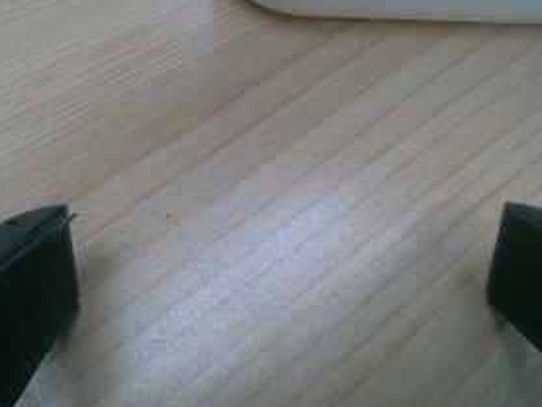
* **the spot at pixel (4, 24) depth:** 12.7 centimetres.
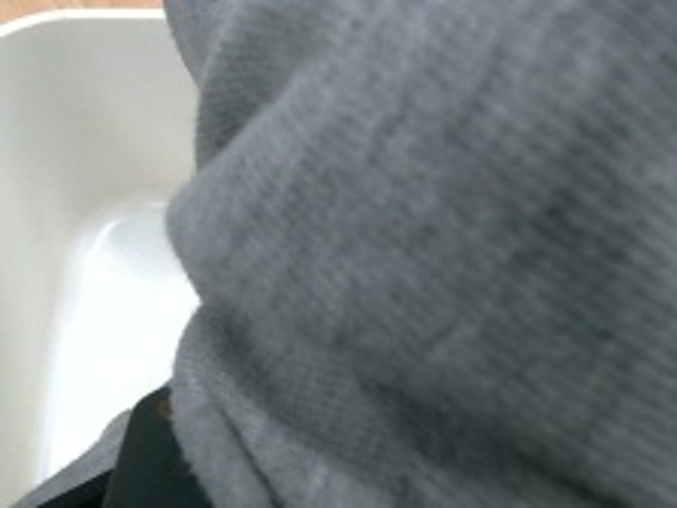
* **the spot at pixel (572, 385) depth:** 5.1 centimetres.
